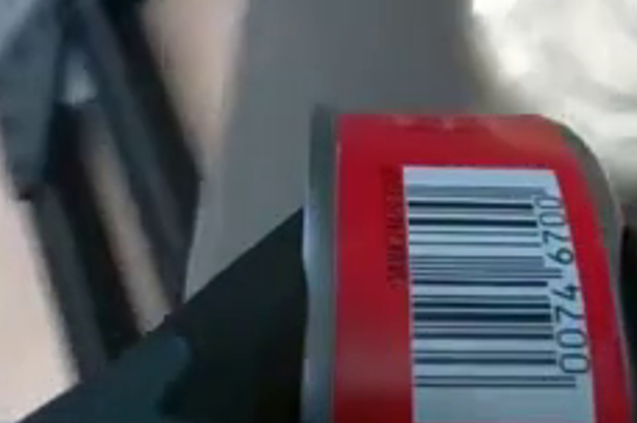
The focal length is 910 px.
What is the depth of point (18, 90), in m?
0.34
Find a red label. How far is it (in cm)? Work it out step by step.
Pixel: (482, 410)
Opposite edges: (335, 349), (621, 349)
Apparent size = 621 - 335 = 286 px
Actual size ≈ 2.6 cm
Depth = focal length × actual size / apparent size = 910 × 2.6 / 286 = 8.3 cm
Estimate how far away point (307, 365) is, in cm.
7.6
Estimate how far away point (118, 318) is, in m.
0.31
